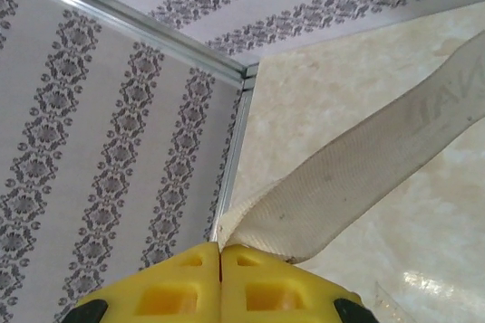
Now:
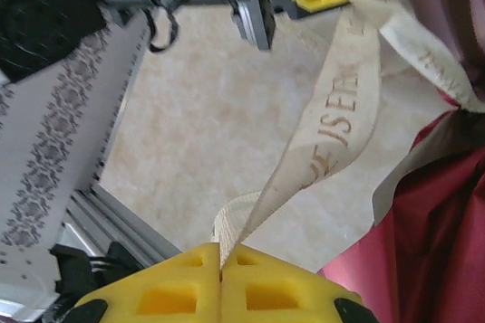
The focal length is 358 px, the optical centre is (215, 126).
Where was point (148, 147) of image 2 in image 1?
out of view
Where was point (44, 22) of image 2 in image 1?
moved
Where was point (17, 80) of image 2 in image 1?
moved
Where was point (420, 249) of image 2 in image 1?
out of view
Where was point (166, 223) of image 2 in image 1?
out of view
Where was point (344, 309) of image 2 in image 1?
on the gripper
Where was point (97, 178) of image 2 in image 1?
out of view
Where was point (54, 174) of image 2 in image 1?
out of view
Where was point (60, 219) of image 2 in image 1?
out of view
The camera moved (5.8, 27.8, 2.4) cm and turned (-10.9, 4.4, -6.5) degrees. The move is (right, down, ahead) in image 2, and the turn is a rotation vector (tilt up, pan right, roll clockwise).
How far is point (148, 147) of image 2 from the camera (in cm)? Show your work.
Match in image 1: out of view, so can't triangulate
Estimated depth ≈ 59.0 cm
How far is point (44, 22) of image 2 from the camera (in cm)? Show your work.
Match in image 1: it moved, so can't triangulate
Estimated depth ≈ 22.2 cm
